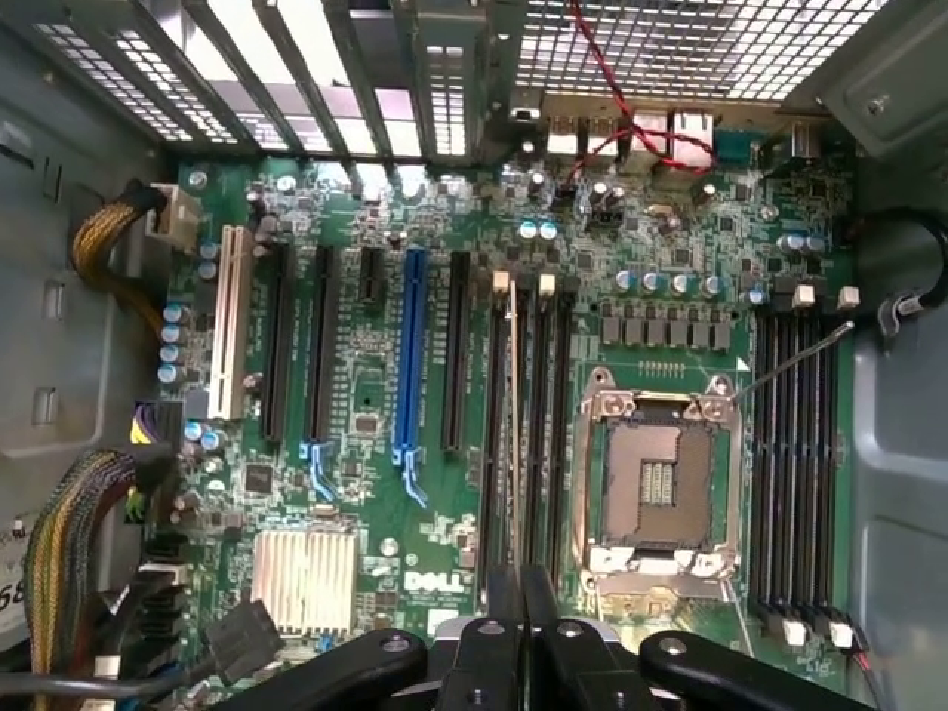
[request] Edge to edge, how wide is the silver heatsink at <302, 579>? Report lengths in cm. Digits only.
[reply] 4.4
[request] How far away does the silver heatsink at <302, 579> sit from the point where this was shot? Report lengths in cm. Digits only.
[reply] 25.7
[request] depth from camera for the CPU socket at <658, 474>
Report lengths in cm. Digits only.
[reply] 26.7
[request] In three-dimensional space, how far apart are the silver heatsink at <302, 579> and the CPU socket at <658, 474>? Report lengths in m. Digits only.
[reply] 0.167
